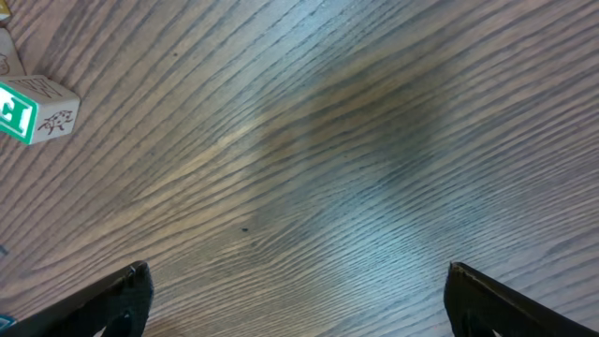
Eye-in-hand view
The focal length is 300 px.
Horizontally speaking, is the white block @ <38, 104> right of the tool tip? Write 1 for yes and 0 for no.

0

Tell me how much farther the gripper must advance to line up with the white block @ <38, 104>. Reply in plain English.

Depth-wise, along the approach, the white block @ <38, 104> lies in front of the fingers by 9.9 centimeters.

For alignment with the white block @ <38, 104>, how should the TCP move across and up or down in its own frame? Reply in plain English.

The sideways and vertical offset from the gripper's axis to the white block @ <38, 104> is 14.9 centimeters left and 3.2 centimeters up.

